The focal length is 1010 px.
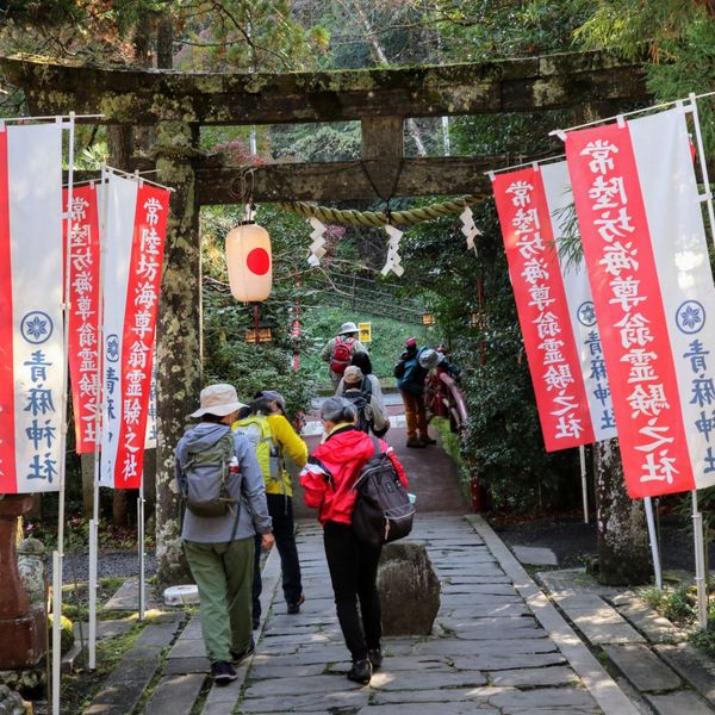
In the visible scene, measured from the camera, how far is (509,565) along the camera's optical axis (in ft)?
35.2

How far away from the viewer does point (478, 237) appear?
14.9 meters

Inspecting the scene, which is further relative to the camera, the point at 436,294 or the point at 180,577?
the point at 436,294

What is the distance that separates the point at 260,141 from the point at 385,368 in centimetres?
1468

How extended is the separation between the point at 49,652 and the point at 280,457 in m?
2.76

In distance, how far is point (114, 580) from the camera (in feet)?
36.4

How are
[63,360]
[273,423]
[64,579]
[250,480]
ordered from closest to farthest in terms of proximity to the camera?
[63,360] < [250,480] < [273,423] < [64,579]

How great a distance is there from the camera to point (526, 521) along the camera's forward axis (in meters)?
14.0

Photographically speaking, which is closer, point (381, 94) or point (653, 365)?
point (653, 365)

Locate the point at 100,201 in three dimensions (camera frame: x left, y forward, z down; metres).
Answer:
(2.01, 7.89, -1.22)

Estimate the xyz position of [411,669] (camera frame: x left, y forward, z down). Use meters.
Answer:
(-0.38, 7.06, 2.18)

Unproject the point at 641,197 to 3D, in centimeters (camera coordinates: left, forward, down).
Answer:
(-190, 672, -107)

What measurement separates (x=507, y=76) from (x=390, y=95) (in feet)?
3.75

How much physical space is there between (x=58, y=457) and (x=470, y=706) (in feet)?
9.55

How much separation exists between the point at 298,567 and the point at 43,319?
400 centimetres

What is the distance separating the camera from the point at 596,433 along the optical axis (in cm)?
884

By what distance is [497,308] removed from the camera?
1457cm

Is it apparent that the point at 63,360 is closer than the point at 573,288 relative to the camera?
Yes

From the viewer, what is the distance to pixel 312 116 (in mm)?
9789

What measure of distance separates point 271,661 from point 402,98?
544cm

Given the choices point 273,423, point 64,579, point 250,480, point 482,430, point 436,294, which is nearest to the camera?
point 250,480

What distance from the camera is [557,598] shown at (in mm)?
9086

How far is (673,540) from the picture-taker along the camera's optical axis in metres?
11.4
